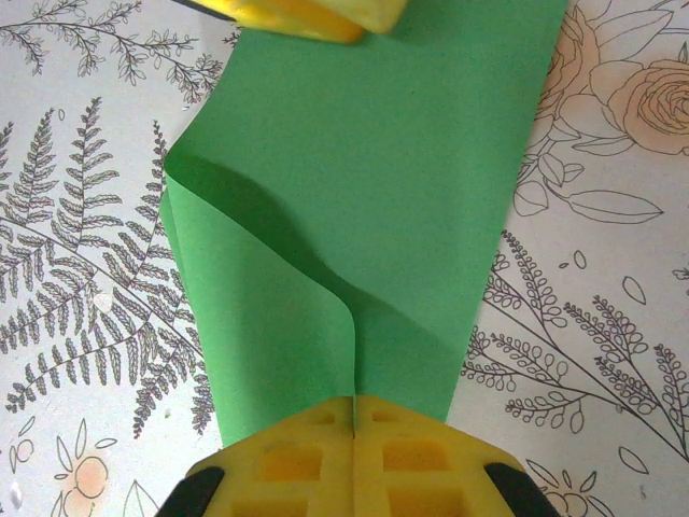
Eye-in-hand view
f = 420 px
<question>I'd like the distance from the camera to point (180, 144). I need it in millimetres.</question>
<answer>Approx. 130 millimeters.</answer>
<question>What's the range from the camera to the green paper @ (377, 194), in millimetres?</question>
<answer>Approx. 111 millimeters.</answer>
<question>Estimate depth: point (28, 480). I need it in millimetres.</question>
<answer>Approx. 119 millimeters.</answer>
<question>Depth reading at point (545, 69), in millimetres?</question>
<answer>Approx. 112 millimeters.</answer>
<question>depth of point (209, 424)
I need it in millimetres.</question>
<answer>Approx. 111 millimeters.</answer>
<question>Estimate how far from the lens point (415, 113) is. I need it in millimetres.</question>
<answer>Approx. 113 millimeters.</answer>
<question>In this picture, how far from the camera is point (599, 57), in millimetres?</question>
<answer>Approx. 111 millimeters.</answer>
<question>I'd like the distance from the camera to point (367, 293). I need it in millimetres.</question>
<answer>Approx. 107 millimeters.</answer>
